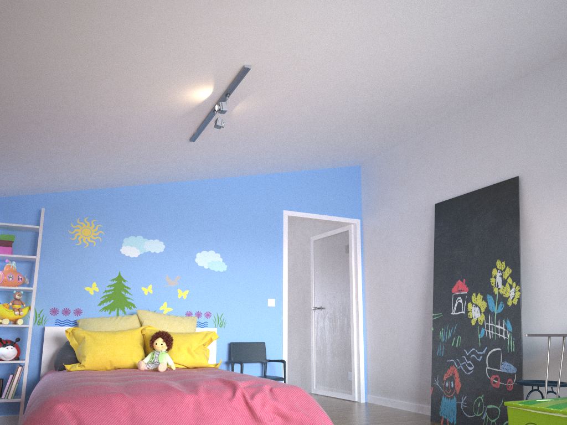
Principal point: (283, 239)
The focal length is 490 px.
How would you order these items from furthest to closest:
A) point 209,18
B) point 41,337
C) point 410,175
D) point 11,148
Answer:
point 410,175 → point 41,337 → point 11,148 → point 209,18

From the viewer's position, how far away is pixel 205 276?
5.01 meters

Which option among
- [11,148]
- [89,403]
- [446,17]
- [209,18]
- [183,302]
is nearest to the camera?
[209,18]

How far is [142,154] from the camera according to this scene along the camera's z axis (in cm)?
396

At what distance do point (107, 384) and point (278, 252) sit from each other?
9.46 feet

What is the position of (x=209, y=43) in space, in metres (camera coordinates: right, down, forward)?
(-0.38, -0.99, 2.47)

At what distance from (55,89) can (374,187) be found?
3938mm

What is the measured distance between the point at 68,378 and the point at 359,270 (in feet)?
11.5

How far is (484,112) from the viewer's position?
172 inches

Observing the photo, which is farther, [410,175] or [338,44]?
[410,175]

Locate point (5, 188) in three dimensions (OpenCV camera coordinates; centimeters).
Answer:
(-233, -43, 411)

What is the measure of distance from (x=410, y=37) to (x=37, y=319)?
3.74 metres

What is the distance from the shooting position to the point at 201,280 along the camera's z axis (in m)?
4.99

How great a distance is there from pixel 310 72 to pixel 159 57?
3.23 feet

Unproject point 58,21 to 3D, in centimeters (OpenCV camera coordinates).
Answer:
(-94, -91, 205)

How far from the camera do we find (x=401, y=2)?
246cm

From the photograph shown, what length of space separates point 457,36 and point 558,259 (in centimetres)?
181

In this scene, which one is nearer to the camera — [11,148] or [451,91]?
[11,148]

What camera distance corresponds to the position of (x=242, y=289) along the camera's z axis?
16.9 feet

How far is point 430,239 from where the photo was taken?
4864 millimetres

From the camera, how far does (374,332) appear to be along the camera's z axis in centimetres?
557

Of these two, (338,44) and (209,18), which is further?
(338,44)

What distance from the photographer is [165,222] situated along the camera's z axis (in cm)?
493
